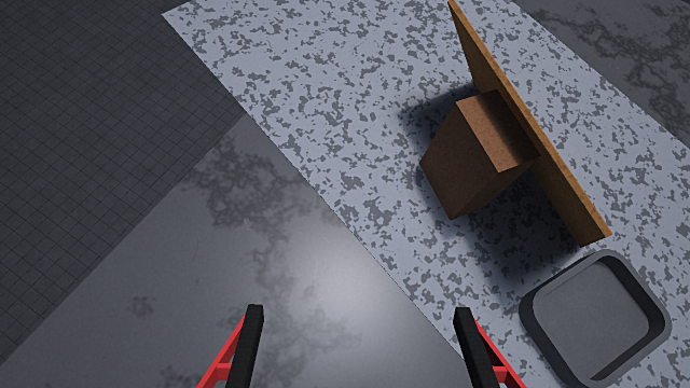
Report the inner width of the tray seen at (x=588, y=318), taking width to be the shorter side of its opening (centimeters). 5.8
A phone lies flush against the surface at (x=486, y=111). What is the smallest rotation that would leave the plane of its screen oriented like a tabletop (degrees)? 0
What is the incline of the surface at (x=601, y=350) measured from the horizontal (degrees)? 0
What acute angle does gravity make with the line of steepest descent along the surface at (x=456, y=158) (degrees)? 0
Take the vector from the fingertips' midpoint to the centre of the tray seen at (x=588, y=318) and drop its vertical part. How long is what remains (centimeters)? 17.8
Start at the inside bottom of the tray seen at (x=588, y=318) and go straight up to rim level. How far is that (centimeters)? 1.4
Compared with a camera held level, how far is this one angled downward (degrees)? 65
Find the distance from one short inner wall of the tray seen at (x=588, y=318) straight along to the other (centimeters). 7.7
